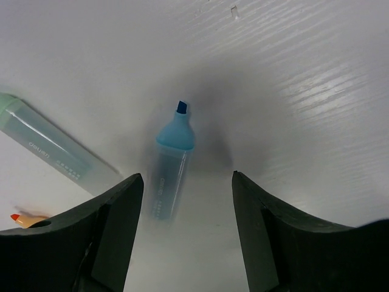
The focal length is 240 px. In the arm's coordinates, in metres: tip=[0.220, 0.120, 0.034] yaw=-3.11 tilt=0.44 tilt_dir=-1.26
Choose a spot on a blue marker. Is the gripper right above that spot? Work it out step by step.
Blue marker: pixel (171, 173)
Where the gripper would land: (189, 170)
Gap right in the image ≈ -0.010 m
Gap up in the image ≈ 0.001 m
Image right, in the arm's axes = (cos(yaw), sin(yaw)) = (cos(-3.11), sin(-3.11)) = (-1.000, -0.032)
Image up, in the arm's axes = (-sin(yaw), cos(yaw)) = (0.032, -1.000)
Move = gap right × image right + gap up × image up = -0.010 × (-1.000, -0.032) + 0.001 × (0.032, -1.000) = (0.010, -0.001) m
Goal = tip + move = (0.220, 0.120) + (0.010, -0.001) = (0.230, 0.119) m
Distance to move = √(0.010² + (-0.001)²) = 0.010 m
Lined up (within 0.02 m)? 0.010 < 0.02, so yes
